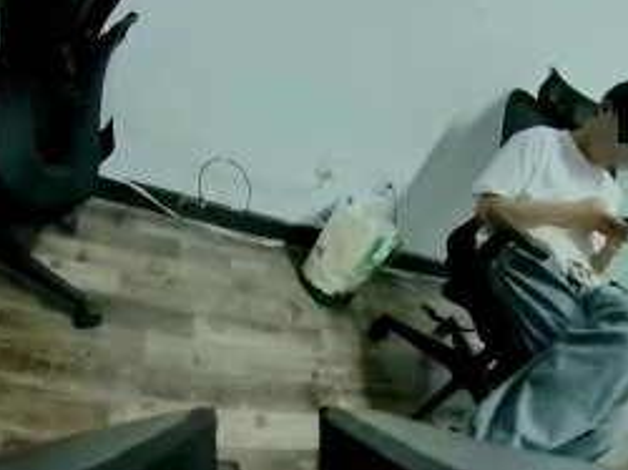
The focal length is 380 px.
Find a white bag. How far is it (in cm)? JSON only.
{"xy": [352, 247], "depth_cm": 121.4}
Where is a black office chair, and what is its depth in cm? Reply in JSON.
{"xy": [59, 86], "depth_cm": 54.5}
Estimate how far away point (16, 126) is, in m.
0.465
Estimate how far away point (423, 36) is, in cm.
109.0
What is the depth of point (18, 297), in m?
0.844
